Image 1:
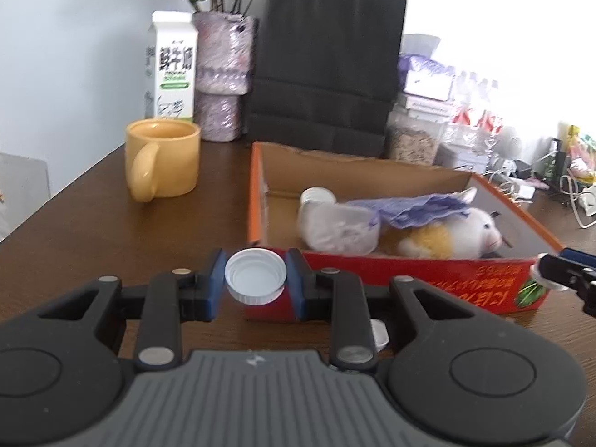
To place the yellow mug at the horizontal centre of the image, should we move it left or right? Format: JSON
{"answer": "right"}
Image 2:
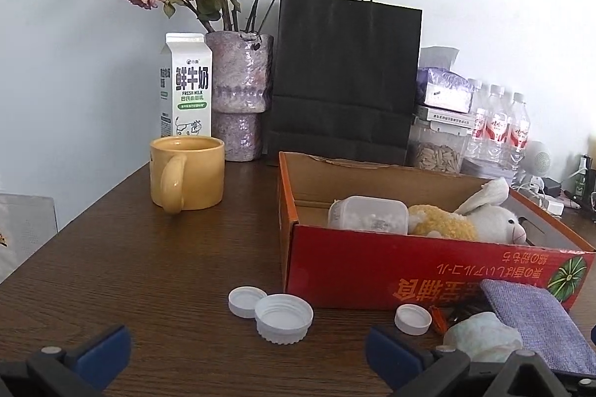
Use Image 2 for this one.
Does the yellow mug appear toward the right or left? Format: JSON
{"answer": "left"}
